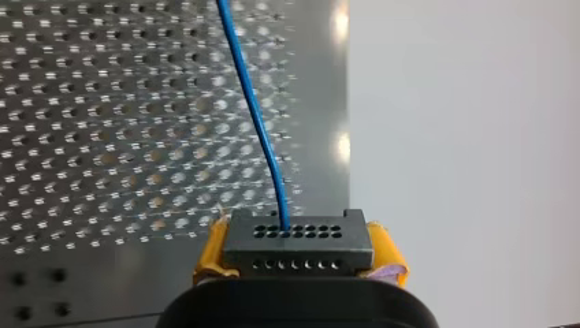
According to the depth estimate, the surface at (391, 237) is 40.6 centimeters from the camera.
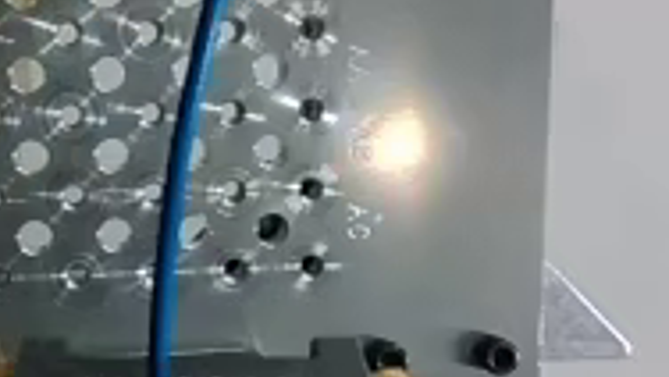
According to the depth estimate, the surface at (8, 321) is 25.9 centimeters from the camera.
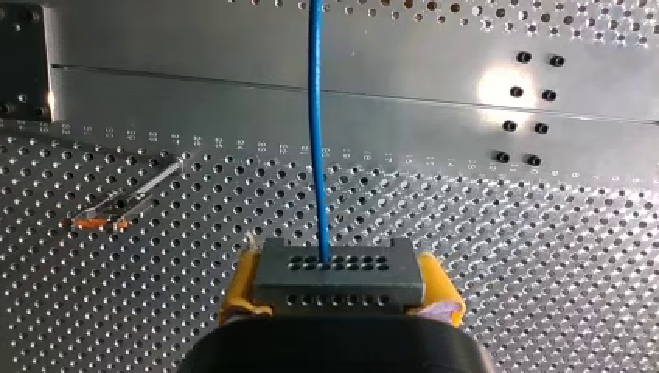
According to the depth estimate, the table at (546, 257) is 47.5 centimeters from the camera.
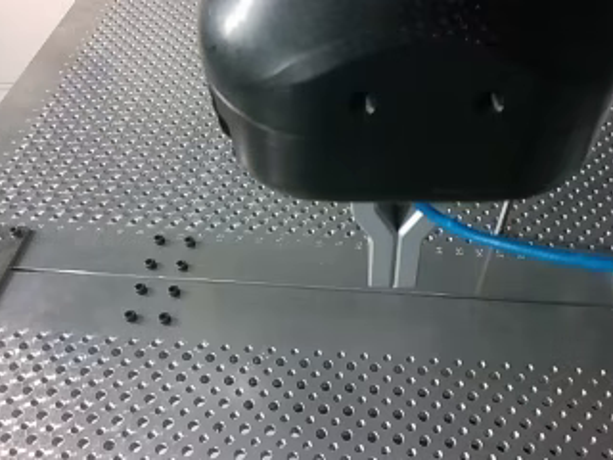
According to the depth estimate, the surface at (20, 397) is 48.3 centimeters from the camera.
